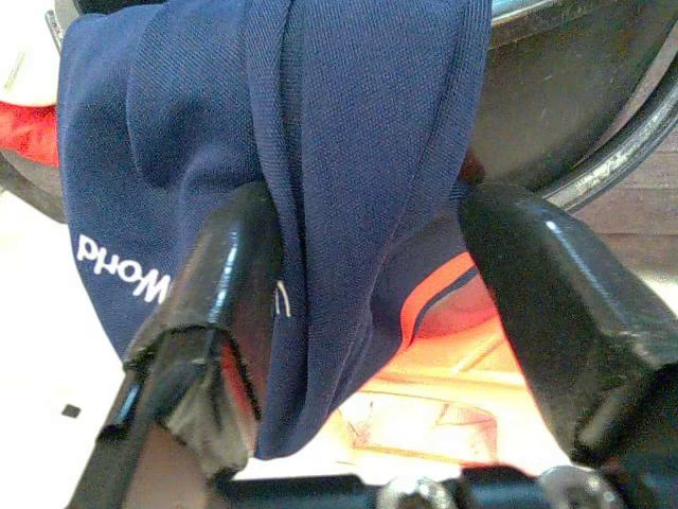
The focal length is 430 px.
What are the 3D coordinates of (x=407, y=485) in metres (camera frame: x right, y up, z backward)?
(0.009, -0.032, -0.059)

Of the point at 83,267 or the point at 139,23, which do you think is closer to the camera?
the point at 139,23

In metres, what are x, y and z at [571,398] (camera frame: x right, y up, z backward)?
(0.035, -0.022, -0.065)

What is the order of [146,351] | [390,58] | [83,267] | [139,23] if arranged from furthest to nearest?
1. [83,267]
2. [139,23]
3. [390,58]
4. [146,351]

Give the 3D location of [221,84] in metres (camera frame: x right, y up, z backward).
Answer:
(-0.026, 0.037, -0.096)

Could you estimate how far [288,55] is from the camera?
0.281 feet

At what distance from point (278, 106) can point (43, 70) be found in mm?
760

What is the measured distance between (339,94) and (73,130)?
0.273ft

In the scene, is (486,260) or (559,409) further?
(486,260)

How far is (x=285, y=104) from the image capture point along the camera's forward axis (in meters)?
0.088

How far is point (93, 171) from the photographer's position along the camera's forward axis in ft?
0.407

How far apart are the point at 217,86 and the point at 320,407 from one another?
0.095m

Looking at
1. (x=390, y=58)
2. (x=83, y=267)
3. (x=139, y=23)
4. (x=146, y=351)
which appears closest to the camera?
(x=146, y=351)

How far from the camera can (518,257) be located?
7.8 cm

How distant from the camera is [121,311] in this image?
0.147 meters

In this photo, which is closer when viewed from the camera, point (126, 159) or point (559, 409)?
point (559, 409)

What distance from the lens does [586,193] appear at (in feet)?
0.579

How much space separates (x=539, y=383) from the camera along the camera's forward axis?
0.072 meters

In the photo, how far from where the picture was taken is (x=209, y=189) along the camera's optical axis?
10.6cm

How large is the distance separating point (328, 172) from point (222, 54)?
37 millimetres

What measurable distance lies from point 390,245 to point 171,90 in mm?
62

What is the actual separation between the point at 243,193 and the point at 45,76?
0.755 metres

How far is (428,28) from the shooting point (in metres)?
0.080
